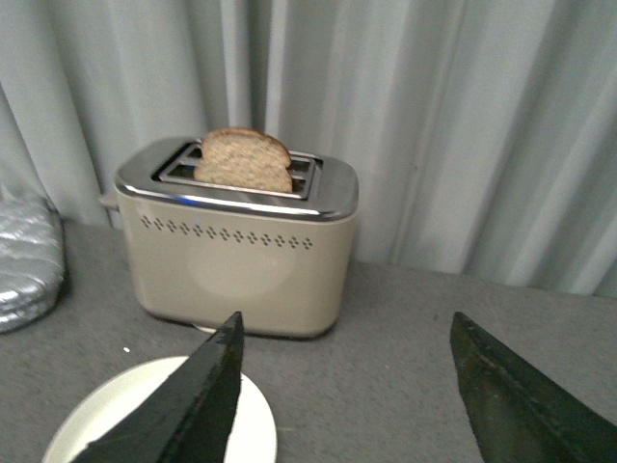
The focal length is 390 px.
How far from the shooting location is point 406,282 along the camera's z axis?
577 mm

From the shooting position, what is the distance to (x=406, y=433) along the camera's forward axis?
37.0cm

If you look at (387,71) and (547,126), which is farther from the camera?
(547,126)

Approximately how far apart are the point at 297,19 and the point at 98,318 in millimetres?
437

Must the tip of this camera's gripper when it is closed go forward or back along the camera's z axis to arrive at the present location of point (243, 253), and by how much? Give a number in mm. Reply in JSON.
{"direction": "forward", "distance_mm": 281}

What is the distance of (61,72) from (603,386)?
30.95 inches

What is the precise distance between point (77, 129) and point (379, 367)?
0.527 metres

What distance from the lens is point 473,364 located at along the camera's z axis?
0.087 m

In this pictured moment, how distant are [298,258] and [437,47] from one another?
32.7cm

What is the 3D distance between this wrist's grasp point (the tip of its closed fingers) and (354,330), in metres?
0.395

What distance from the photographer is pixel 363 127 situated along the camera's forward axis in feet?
1.741

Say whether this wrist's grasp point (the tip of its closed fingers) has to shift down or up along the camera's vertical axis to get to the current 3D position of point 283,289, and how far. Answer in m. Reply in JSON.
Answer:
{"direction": "down", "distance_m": 0.034}

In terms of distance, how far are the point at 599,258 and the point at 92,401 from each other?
0.678 metres

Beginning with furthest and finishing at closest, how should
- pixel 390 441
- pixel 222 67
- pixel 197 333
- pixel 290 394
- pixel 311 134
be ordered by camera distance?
pixel 311 134
pixel 222 67
pixel 197 333
pixel 290 394
pixel 390 441

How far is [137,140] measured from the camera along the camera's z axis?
55.4cm

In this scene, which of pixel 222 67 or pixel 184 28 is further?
pixel 222 67

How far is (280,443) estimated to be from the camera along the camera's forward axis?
35.2 cm

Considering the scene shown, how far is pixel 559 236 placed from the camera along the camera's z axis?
0.577 m

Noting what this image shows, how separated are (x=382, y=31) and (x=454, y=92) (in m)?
0.128

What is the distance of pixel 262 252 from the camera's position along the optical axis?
0.379 metres

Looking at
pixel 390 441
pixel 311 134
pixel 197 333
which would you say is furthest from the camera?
pixel 311 134

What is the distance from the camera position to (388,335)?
18.90 inches

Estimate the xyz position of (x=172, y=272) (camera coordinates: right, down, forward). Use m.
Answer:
(-0.145, 0.038, 0.407)

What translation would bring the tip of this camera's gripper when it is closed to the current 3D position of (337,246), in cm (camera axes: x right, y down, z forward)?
(2.1, -1.2, 28.4)

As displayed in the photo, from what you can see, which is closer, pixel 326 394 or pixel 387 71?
pixel 326 394

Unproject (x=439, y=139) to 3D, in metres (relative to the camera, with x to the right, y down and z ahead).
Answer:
(0.186, -0.139, 0.548)

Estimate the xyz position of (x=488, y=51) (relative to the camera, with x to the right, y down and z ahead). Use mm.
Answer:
(217, -224, 461)
